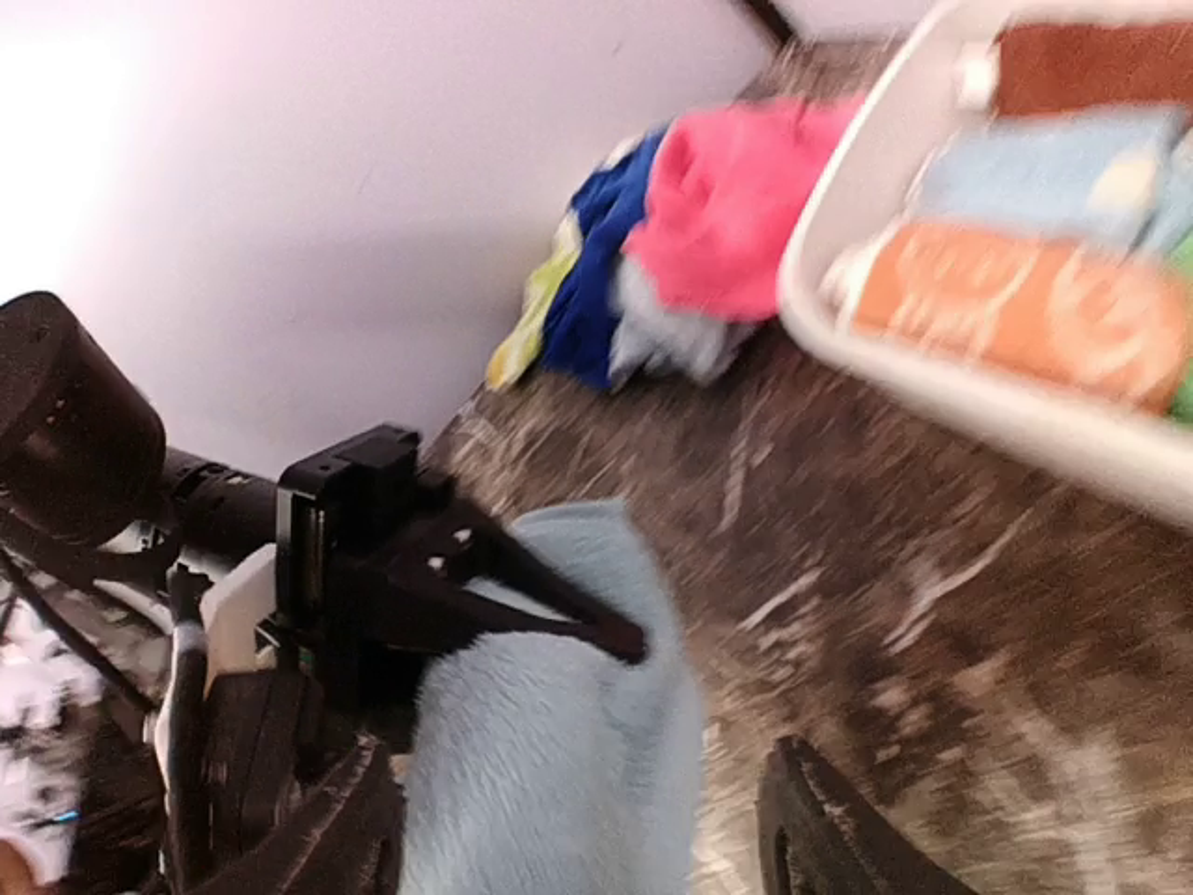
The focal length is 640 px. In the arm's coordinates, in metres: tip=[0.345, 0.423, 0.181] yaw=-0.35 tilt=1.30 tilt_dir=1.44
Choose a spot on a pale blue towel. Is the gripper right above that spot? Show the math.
Pale blue towel: pixel (543, 765)
Spot straight below the gripper: (865, 841)
Error right in the image: about -0.026 m
Error up in the image: about 0.011 m
Image right, in the arm's axes = (cos(yaw), sin(yaw)) = (cos(-0.35), sin(-0.35)) = (0.939, -0.343)
Image up, in the arm's axes = (-sin(yaw), cos(yaw)) = (0.343, 0.939)
Move = error right * image right + error up * image up = -0.026 * (0.939, -0.343) + 0.011 * (0.343, 0.939) = (-0.021, 0.019) m
New position = tip + move = (0.345, 0.423) + (-0.021, 0.019) = (0.324, 0.442) m
Length of the move = sqrt((-0.021)^2 + 0.019^2) = 0.028 m
Lined up (within 0.02 m)? 0.028 >= 0.02, so no
